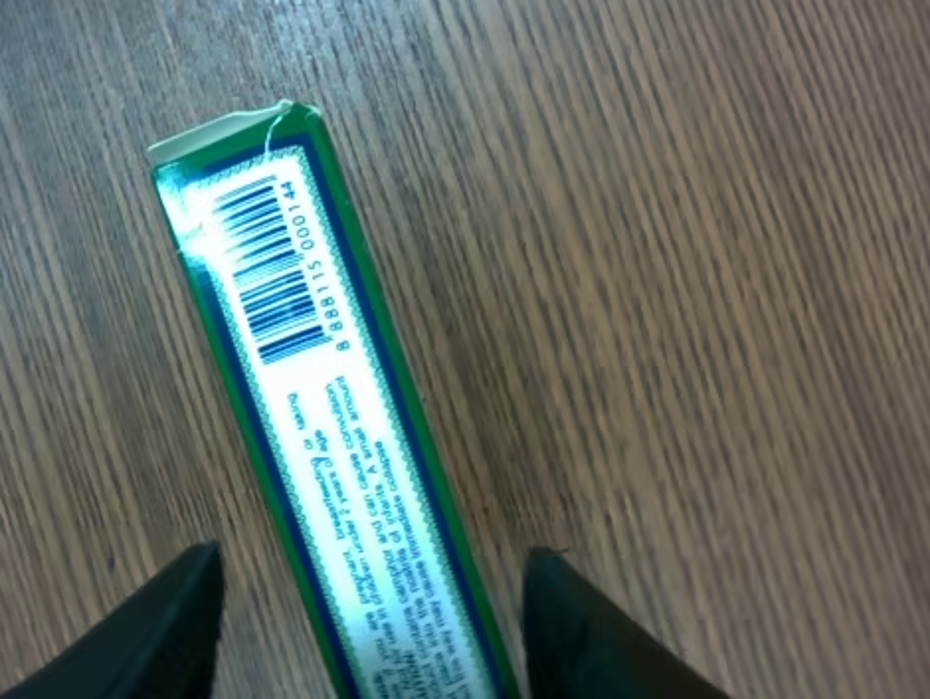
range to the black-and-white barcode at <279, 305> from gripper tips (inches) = 1.7
